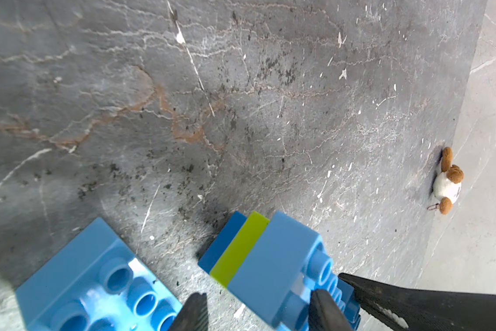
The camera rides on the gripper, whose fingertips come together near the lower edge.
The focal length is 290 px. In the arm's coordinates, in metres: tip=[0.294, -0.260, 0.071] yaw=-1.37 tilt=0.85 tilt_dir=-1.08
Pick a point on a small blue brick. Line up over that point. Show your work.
Small blue brick: at (237, 221)
Spot straight below the gripper: (166, 244)
Error right in the image ≈ 0.038 m
Error up in the image ≈ -0.002 m
Image right, in the arm's axes = (cos(yaw), sin(yaw)) = (cos(-1.37), sin(-1.37)) = (0.199, -0.980)
Image up, in the arm's axes = (-sin(yaw), cos(yaw)) = (0.980, 0.199)
Move = error right × image right + error up × image up = 0.038 × (0.199, -0.980) + (-0.002) × (0.980, 0.199) = (0.006, -0.038) m
Goal = tip + move = (0.294, -0.260) + (0.006, -0.038) = (0.300, -0.298) m
Length of the move = √(0.006² + (-0.038)²) = 0.038 m
Already lined up (within 0.02 m)? 0.038 ≥ 0.02, so no
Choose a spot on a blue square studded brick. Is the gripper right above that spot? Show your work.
Blue square studded brick: at (97, 306)
Spot straight below the gripper: (166, 244)
Error right in the image ≈ -0.035 m
Error up in the image ≈ 0.002 m
Image right, in the arm's axes = (cos(yaw), sin(yaw)) = (cos(-1.37), sin(-1.37)) = (0.199, -0.980)
Image up, in the arm's axes = (-sin(yaw), cos(yaw)) = (0.980, 0.199)
Move = error right × image right + error up × image up = -0.035 × (0.199, -0.980) + 0.002 × (0.980, 0.199) = (-0.005, 0.035) m
Goal = tip + move = (0.294, -0.260) + (-0.005, 0.035) = (0.289, -0.225) m
Length of the move = √((-0.005)² + 0.035²) = 0.035 m
Lined up (within 0.02 m)? 0.035 ≥ 0.02, so no
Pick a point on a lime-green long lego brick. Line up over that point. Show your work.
Lime-green long lego brick: at (230, 261)
Spot straight below the gripper: (166, 244)
Error right in the image ≈ 0.020 m
Error up in the image ≈ -0.009 m
Image right, in the arm's axes = (cos(yaw), sin(yaw)) = (cos(-1.37), sin(-1.37)) = (0.199, -0.980)
Image up, in the arm's axes = (-sin(yaw), cos(yaw)) = (0.980, 0.199)
Move = error right × image right + error up × image up = 0.020 × (0.199, -0.980) + (-0.009) × (0.980, 0.199) = (-0.005, -0.021) m
Goal = tip + move = (0.294, -0.260) + (-0.005, -0.021) = (0.289, -0.281) m
Length of the move = √((-0.005)² + (-0.021)²) = 0.022 m
Already lined up (within 0.02 m)? 0.022 ≥ 0.02, so no
